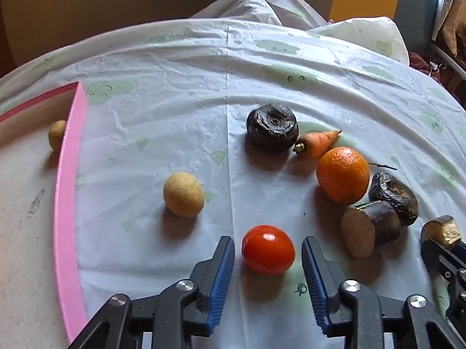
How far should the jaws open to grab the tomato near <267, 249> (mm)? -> 29 mm
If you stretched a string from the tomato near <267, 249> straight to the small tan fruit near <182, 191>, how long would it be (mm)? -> 60 mm
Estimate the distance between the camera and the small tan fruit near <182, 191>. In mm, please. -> 128 mm
